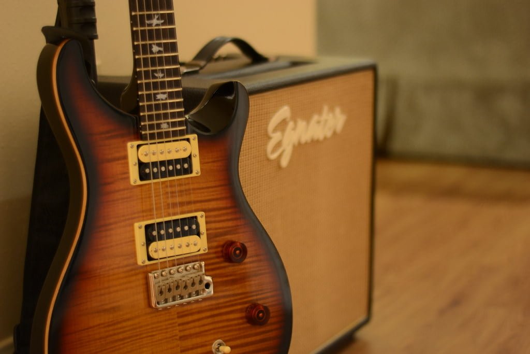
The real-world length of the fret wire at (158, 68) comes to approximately 0.06 meters.
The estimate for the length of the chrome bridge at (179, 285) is 0.08 meters.
